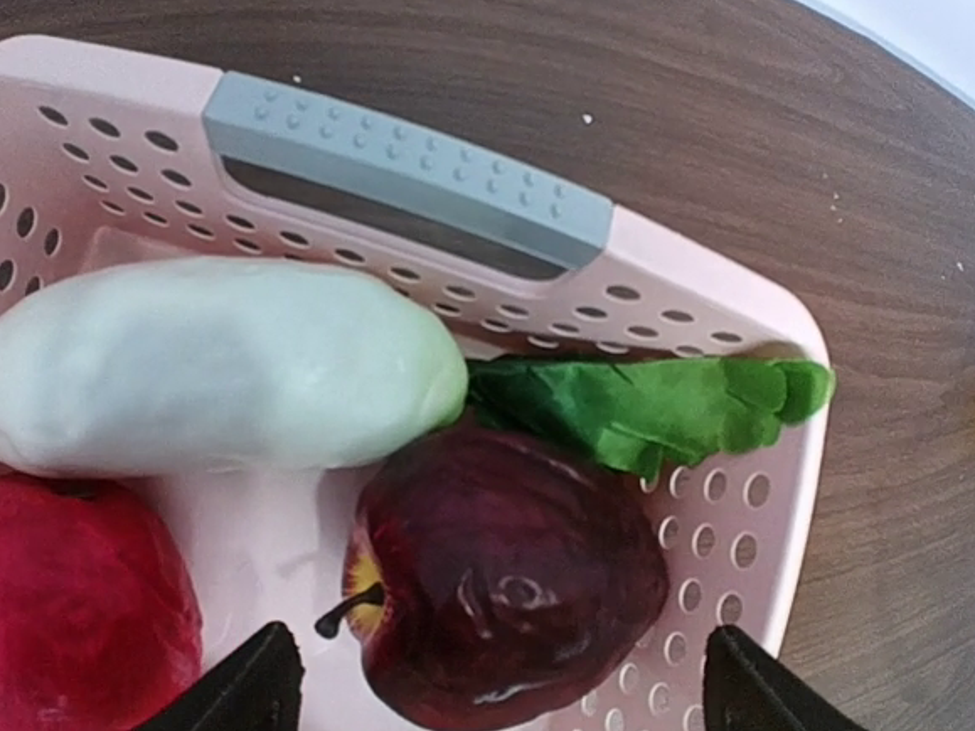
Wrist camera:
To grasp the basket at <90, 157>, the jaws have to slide left.
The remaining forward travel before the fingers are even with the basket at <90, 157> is 5 centimeters.
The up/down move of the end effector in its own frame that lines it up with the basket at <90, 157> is 9 centimeters up.
